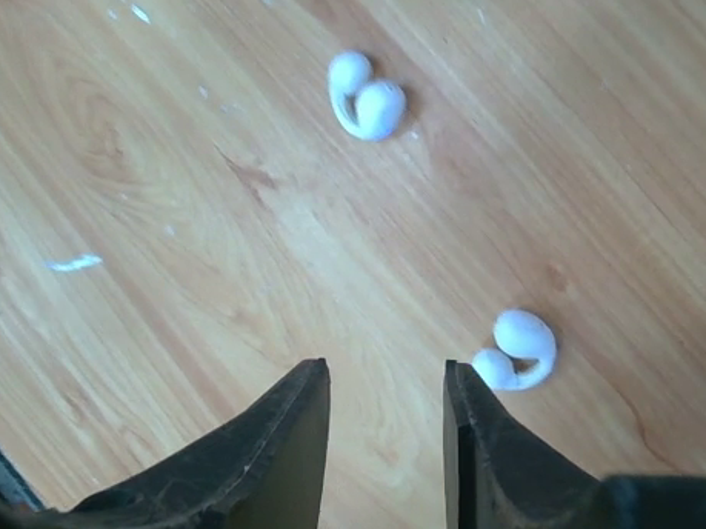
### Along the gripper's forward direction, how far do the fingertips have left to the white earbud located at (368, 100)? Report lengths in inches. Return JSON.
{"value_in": 3.7}

